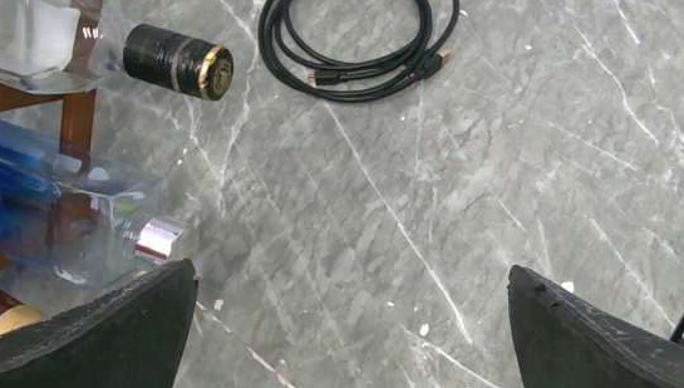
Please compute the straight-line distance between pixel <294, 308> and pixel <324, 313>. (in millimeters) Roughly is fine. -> 21mm.
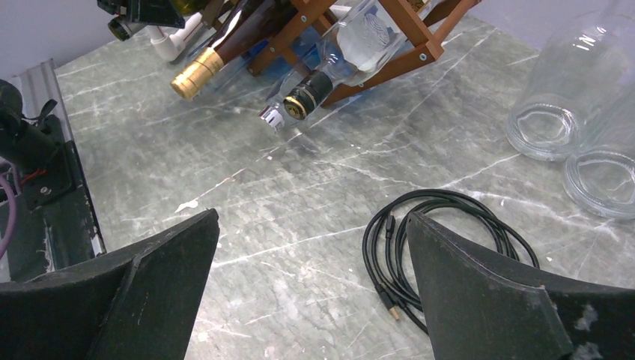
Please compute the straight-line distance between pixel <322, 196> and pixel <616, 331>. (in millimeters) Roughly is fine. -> 390mm.
